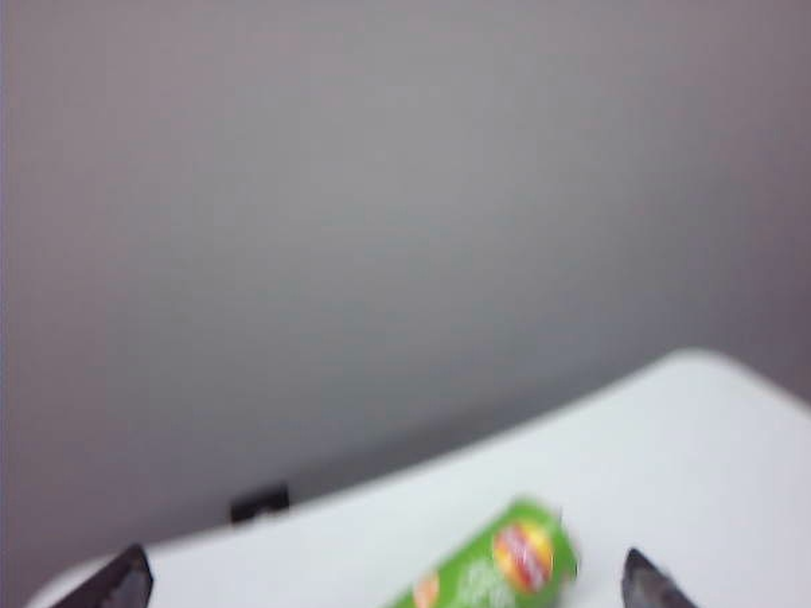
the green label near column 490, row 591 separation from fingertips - 0.320 m
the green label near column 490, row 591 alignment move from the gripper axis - 0.039 m right and 0.254 m down
